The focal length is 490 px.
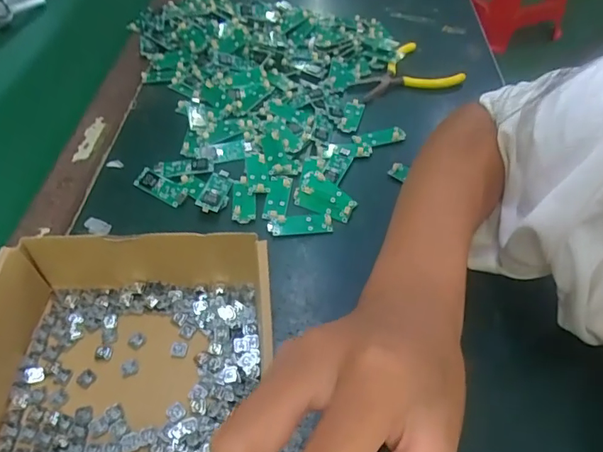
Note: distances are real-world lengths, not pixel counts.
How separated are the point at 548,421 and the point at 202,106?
0.397 meters

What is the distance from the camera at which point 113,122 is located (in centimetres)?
47.8

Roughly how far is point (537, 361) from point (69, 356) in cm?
30.8

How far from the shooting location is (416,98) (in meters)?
0.522

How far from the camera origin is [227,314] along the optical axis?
327mm

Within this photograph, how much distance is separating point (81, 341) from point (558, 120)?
12.97 inches

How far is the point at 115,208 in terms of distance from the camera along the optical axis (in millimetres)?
399

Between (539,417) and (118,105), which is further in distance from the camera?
(118,105)

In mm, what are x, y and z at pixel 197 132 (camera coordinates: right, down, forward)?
(-98, -89, 460)

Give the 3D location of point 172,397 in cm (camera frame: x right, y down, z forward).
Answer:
(-7.8, 10.4, 29.5)

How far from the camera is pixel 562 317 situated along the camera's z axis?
0.311 meters

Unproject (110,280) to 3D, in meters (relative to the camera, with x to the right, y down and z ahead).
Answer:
(-0.135, 0.039, 0.342)

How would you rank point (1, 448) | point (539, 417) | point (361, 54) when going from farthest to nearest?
1. point (361, 54)
2. point (539, 417)
3. point (1, 448)

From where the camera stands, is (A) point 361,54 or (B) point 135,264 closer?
(B) point 135,264

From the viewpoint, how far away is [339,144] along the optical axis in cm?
45.9

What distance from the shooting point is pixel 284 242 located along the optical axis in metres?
0.384

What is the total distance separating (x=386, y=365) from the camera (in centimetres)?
16.0

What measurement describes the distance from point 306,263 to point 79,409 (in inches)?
7.06

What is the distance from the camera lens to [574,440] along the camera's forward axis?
302 millimetres

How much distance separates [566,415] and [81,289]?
0.335 meters

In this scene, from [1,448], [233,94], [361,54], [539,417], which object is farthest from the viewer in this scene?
[361,54]

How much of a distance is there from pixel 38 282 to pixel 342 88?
344 mm

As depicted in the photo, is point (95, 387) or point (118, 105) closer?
point (95, 387)
